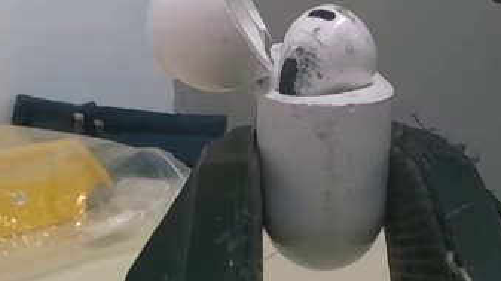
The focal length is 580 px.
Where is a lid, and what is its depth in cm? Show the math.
Position in the image: (207, 33)
Edges: (155, 52), (252, 3)
Size in the image = sqrt((252 - 155)^2 + (52 - 3)^2) = 109 px
Actual size ≈ 1.6 cm
Distance from the camera = focal length * actual size / size in the image = 580 * 1.6 / 109 = 8.5 cm
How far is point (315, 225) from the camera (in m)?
0.083
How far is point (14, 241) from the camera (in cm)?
38.8
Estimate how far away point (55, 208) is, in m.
0.432
